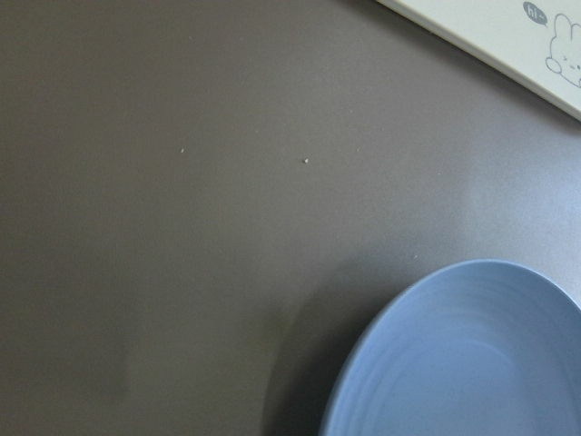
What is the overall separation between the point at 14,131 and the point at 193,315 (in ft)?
0.364

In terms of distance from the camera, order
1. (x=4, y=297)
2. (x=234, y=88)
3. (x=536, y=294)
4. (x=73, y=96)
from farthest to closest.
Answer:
(x=536, y=294) > (x=234, y=88) > (x=73, y=96) > (x=4, y=297)

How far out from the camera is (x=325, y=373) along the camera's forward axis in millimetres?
218

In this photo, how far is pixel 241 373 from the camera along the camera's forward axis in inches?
7.91

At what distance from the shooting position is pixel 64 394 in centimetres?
17.0

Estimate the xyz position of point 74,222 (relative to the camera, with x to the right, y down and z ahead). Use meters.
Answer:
(-0.093, 0.001, 0.182)

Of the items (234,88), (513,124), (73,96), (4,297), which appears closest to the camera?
(4,297)

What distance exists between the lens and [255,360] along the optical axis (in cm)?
20.5

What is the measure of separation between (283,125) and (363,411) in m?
0.156

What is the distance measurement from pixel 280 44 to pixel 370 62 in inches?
2.43

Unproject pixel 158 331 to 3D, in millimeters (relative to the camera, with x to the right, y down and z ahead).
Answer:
(-59, 50, 189)

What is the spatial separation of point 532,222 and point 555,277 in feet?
0.142

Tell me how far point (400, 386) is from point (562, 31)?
0.325 m

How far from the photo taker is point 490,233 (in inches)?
11.16

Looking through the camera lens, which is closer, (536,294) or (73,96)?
(73,96)

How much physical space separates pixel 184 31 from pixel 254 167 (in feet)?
0.257

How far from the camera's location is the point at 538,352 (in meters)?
0.274

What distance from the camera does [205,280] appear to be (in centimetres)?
20.1

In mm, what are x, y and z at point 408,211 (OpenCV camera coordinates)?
(72, -5, 258)

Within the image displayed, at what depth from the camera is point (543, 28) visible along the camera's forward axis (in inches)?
13.44

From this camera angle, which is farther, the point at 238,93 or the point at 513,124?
the point at 513,124

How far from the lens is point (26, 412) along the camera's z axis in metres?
0.164
